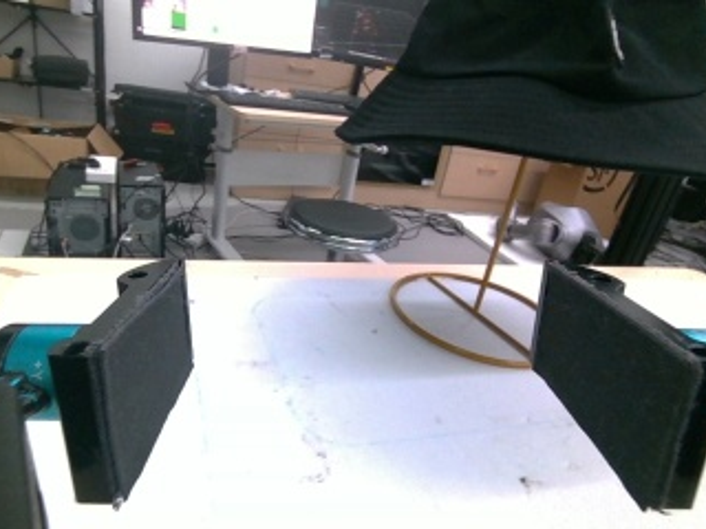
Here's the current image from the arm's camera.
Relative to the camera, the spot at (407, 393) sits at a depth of 33 centimeters.
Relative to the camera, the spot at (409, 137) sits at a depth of 29 centimeters.
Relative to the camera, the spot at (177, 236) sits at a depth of 199 centimeters.
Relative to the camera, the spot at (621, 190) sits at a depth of 285 centimeters.
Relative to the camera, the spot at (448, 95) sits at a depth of 31 centimeters.
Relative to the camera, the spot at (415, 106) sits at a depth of 32 centimeters.
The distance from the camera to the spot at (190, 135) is 264 centimeters.
